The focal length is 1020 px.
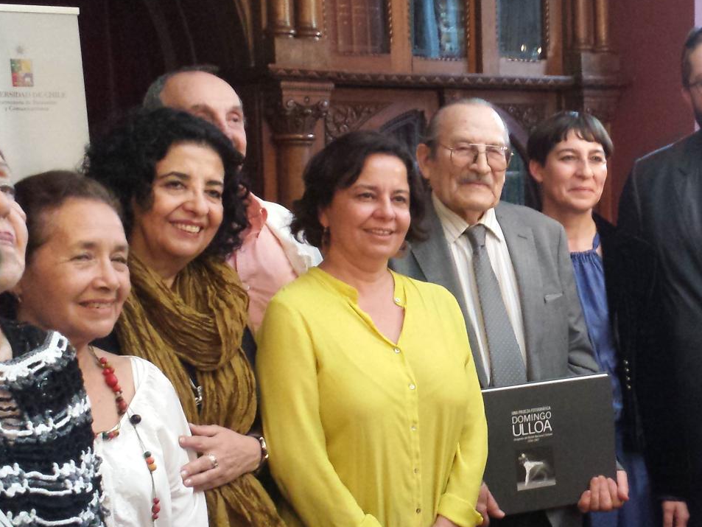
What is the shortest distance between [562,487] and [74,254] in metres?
1.11

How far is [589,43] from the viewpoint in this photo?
4.79 metres

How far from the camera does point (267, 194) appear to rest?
4.25 metres

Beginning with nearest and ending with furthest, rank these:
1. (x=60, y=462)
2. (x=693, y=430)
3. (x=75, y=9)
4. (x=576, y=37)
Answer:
1. (x=60, y=462)
2. (x=693, y=430)
3. (x=75, y=9)
4. (x=576, y=37)

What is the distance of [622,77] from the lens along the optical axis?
4.81 m

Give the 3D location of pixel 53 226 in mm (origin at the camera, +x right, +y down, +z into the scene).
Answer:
(-391, -48, 1424)

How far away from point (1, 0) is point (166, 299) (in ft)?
11.1

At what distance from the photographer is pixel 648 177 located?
7.97 ft

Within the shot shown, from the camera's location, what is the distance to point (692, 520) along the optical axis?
2.31 metres

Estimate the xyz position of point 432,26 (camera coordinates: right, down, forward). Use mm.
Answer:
(370, -1076, 4638)

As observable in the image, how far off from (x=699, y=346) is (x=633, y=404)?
21 cm

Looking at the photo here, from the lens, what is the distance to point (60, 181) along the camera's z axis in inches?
57.2

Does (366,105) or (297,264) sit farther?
(366,105)

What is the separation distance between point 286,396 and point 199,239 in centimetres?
30

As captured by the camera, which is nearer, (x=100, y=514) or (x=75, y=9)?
(x=100, y=514)

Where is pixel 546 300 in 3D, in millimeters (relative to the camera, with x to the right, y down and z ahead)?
(412, 78, 2125)

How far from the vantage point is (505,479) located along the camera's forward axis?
2.00m

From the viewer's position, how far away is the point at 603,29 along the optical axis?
4.78 meters

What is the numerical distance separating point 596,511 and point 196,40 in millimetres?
3112

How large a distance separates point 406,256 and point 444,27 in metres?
2.79

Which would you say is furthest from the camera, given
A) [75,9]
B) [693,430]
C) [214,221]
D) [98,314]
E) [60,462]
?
[75,9]

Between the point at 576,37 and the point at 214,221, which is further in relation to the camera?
the point at 576,37

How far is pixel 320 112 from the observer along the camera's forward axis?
13.9ft
